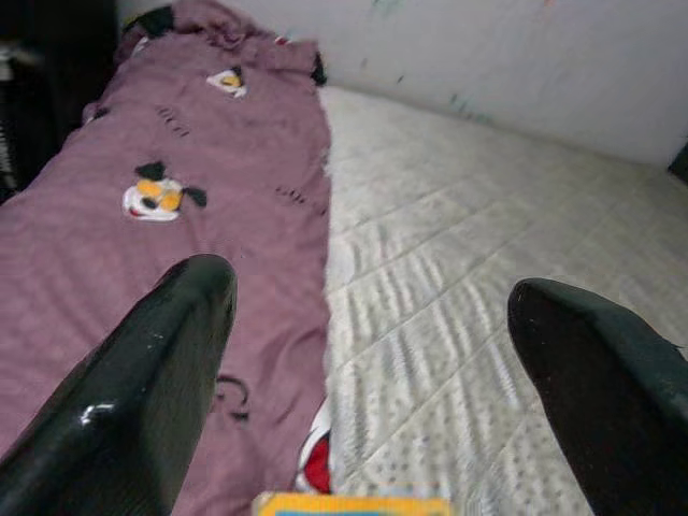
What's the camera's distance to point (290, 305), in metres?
0.524 m

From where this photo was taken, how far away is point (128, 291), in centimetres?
48.8 cm

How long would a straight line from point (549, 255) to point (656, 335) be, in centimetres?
86.2 cm

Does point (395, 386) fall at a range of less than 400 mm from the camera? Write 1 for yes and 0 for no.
0

